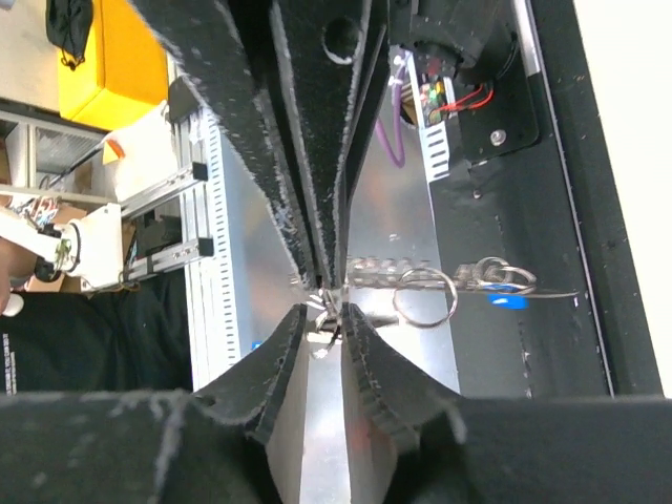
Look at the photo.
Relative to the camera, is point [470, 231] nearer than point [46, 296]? yes
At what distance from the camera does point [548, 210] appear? about 403 millimetres
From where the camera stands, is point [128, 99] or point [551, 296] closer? point [551, 296]
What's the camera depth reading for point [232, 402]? about 72 millimetres
